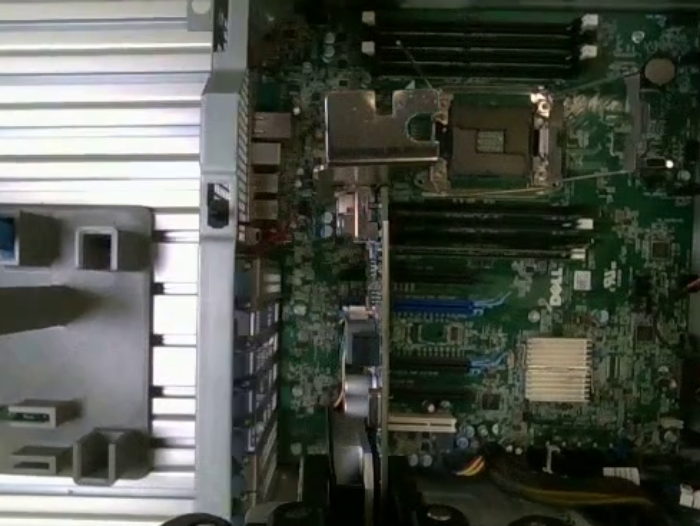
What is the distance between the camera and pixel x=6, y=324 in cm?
Roughly 32.3 centimeters.
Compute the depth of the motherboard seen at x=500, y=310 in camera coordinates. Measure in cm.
Maybe 40.0 centimeters.
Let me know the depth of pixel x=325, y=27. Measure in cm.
About 40.5 centimeters from the camera.
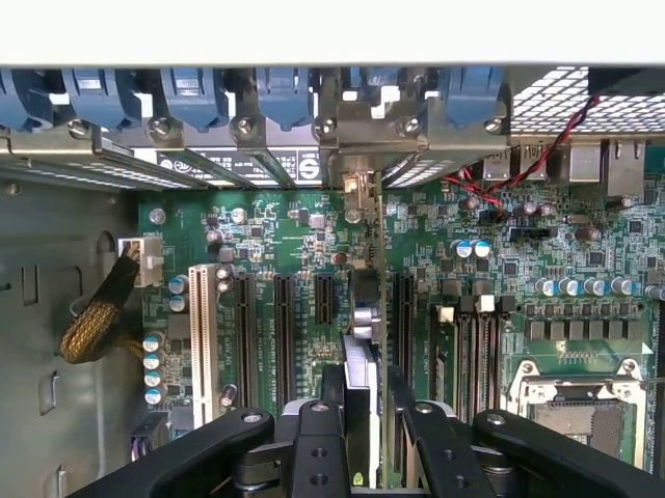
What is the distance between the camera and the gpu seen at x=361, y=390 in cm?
Roughly 12.5 centimeters.
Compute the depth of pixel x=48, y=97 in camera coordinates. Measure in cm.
Maybe 9.3 centimeters.
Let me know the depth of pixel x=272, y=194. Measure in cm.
About 20.9 centimeters from the camera.
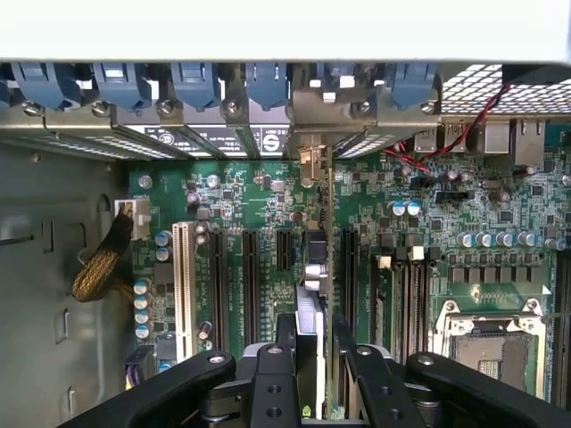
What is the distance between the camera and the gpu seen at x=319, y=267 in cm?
Roughly 14.6 centimeters.
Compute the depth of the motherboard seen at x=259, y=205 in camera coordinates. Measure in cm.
Maybe 21.9 centimeters.
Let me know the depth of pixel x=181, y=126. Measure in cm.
About 11.2 centimeters from the camera.
